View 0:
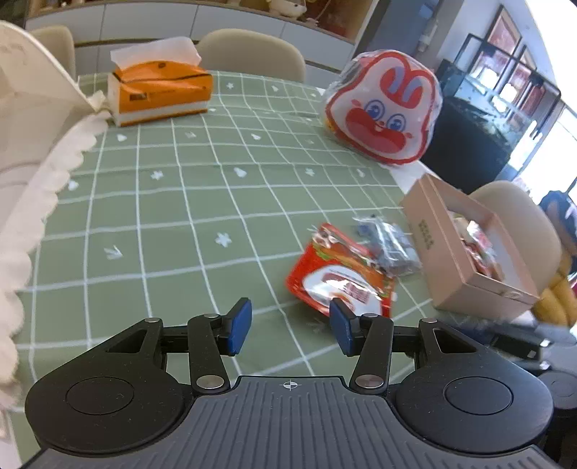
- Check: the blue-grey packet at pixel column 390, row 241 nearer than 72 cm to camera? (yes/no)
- Yes
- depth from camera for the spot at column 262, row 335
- Roughly 19.2 cm
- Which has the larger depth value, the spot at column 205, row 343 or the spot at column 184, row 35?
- The spot at column 184, row 35
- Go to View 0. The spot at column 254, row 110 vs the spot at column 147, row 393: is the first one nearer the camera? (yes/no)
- No
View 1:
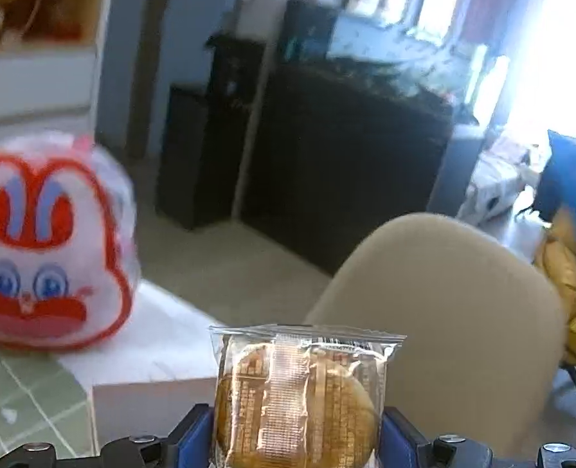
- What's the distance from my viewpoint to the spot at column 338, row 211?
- Roughly 226.7 cm
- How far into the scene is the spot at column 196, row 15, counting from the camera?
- Roughly 274.9 cm
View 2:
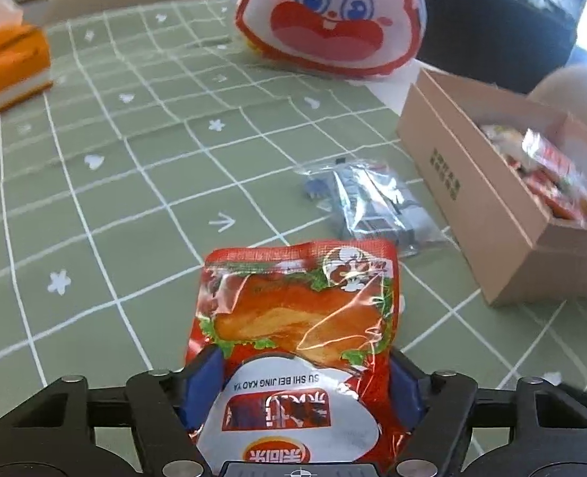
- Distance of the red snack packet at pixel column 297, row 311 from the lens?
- Roughly 15.0 cm
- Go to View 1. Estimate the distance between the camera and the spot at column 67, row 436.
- Roughly 35.7 cm
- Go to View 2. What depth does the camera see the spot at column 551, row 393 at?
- Roughly 7.6 cm
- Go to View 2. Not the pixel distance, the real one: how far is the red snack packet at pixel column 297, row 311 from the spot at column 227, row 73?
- Roughly 32.0 cm
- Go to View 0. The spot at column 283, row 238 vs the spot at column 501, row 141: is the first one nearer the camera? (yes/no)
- Yes
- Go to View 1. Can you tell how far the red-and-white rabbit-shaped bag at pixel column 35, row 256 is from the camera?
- Roughly 39.7 cm
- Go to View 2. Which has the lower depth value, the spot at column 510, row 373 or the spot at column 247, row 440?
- The spot at column 247, row 440
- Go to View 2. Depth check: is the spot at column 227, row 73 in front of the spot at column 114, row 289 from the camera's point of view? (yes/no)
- No
